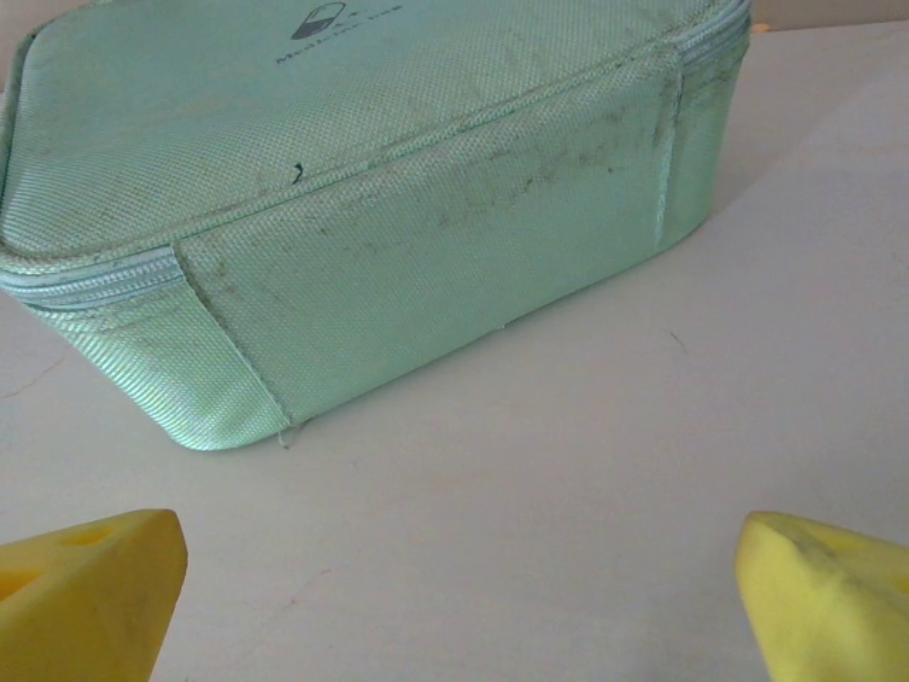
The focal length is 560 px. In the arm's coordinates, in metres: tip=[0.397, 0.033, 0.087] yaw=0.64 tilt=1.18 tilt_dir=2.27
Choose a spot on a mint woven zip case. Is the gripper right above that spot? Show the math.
Mint woven zip case: at (357, 213)
Going straight down, the gripper lands at: (498, 643)
Offset right in the image ≈ -0.031 m
Offset up in the image ≈ 0.100 m
Image right, in the arm's axes = (cos(yaw), sin(yaw)) = (cos(0.64), sin(0.64)) = (0.802, 0.597)
Image up, in the arm's axes = (-sin(yaw), cos(yaw)) = (-0.597, 0.802)
Move = offset right × image right + offset up × image up = -0.031 × (0.802, 0.597) + 0.100 × (-0.597, 0.802) = (-0.085, 0.062) m
Goal = tip + move = (0.397, 0.033) + (-0.085, 0.062) = (0.312, 0.095) m
Length of the move = √((-0.085)² + 0.062²) = 0.105 m
Lined up (within 0.02 m)? 0.105 ≥ 0.02, so no
